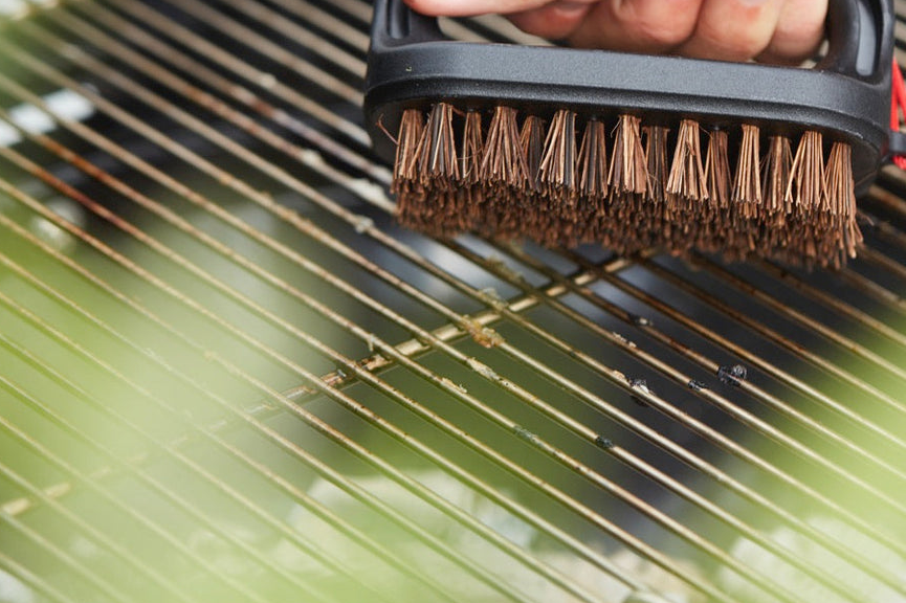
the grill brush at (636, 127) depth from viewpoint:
45.4 cm
